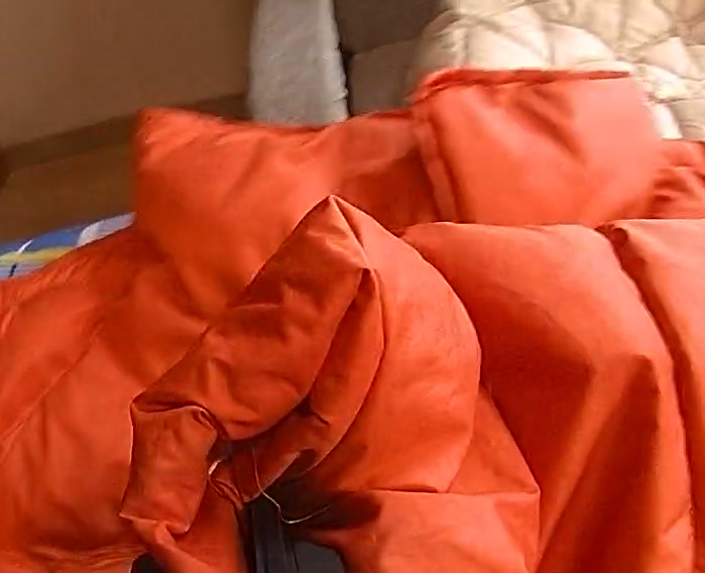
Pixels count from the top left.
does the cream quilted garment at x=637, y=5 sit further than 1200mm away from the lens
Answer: No.
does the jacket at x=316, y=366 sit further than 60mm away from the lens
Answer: Yes.
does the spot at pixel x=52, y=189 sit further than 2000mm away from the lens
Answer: No.
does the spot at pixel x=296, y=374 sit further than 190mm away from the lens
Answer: No.
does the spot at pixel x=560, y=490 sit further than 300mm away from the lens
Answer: No.
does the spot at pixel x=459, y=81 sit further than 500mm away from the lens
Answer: No.
